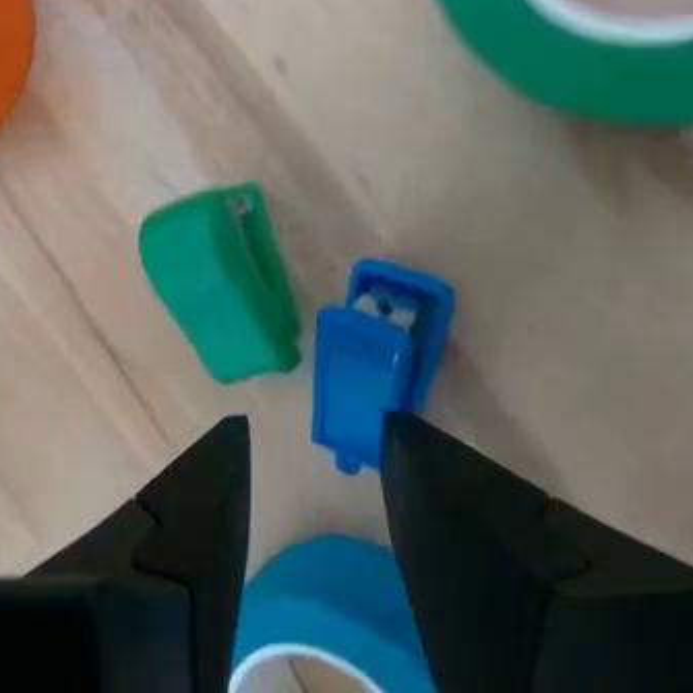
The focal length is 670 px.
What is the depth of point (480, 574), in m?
0.069
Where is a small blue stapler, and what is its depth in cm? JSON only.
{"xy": [375, 342], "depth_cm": 11.1}
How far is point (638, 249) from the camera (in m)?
0.108
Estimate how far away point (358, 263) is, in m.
0.120
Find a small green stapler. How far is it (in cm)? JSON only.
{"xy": [222, 311], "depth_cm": 12.8}
